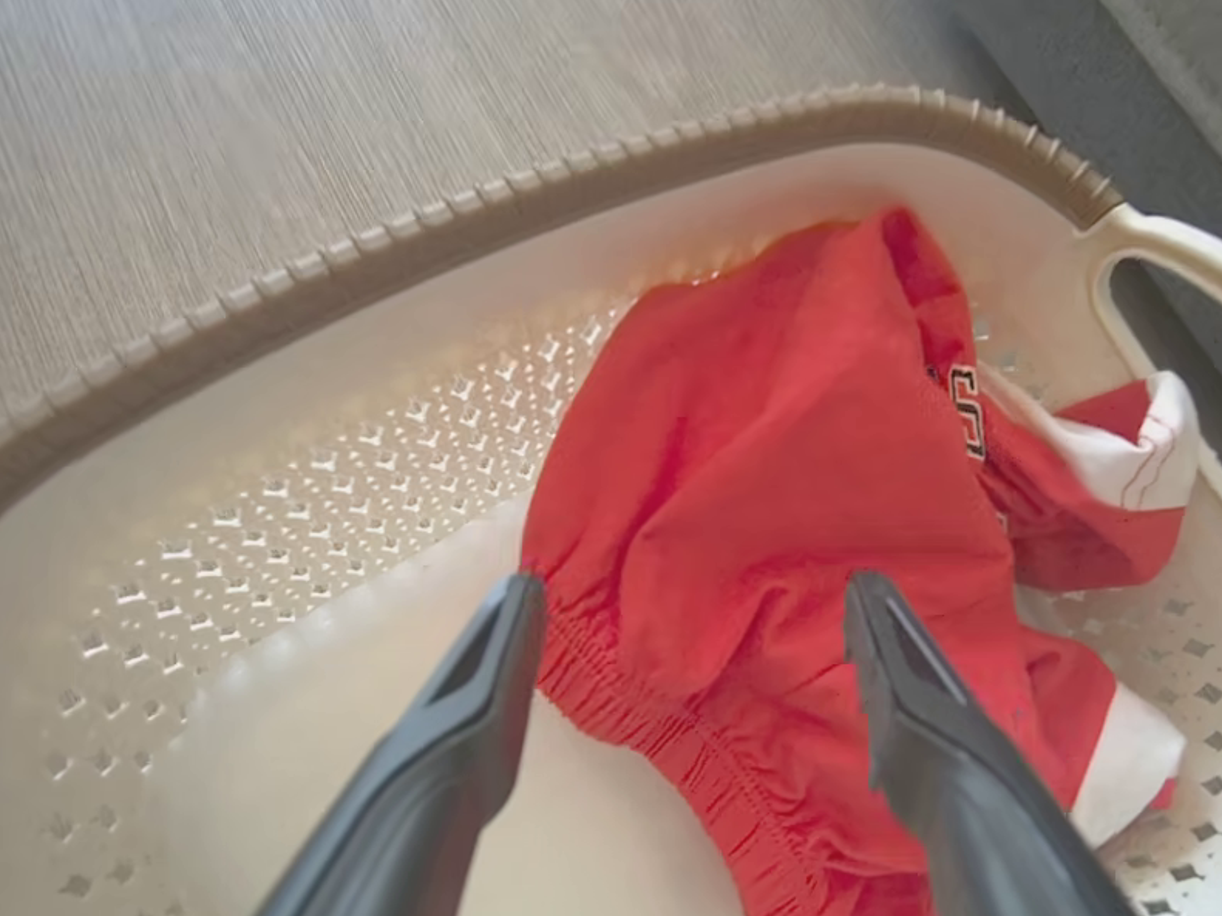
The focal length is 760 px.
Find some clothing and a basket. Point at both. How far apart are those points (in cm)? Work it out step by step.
Clothing: at (791, 448), depth ≈ 18.7 cm
Basket: at (207, 507), depth ≈ 16.3 cm
Gap across the image ≈ 13.0 cm
Depth gap = 18.7 - 16.3 = 2.4 cm
Distance = √(gap across the image² + depth gap²) = √(13.0² + 2.4²) = 13.2 cm
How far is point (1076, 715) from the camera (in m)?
0.21
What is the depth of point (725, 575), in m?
0.19
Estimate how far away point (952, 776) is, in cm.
8.1
